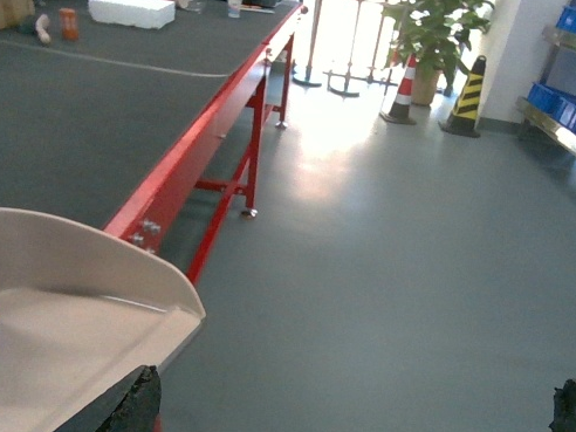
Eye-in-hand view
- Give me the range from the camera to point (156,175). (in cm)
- Estimated at 79.7 cm.
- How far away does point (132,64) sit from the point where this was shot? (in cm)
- Somewhere near 139.0 cm.
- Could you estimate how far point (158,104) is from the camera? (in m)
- It's about 1.130 m away.
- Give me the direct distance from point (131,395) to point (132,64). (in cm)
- roughly 144.5 cm
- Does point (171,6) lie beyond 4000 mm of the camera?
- no
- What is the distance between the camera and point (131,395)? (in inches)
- 3.3 in from the camera.
